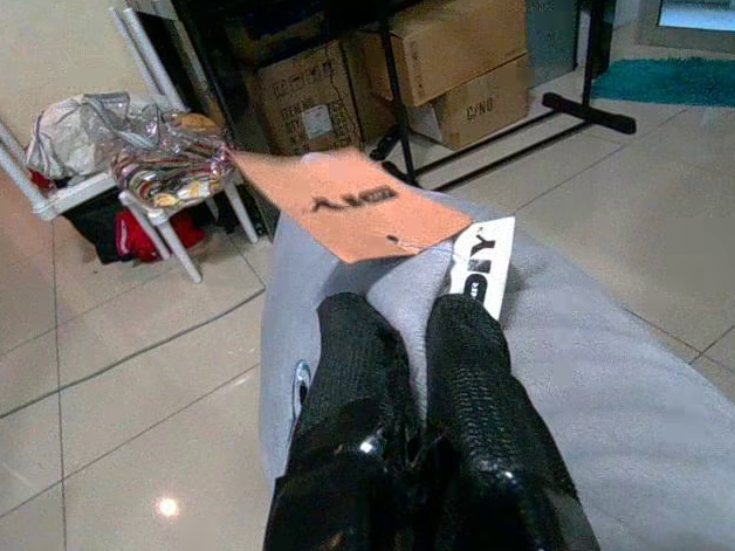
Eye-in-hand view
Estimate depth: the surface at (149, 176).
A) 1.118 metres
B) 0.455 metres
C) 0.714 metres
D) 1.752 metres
A)

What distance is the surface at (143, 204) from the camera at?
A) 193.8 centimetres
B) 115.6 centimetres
B)

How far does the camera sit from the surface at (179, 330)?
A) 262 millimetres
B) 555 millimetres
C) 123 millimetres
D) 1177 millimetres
D)

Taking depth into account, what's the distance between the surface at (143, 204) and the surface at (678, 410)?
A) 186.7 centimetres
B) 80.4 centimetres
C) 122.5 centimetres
C)

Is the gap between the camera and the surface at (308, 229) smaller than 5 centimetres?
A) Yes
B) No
B)

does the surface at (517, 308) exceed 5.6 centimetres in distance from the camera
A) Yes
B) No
A)

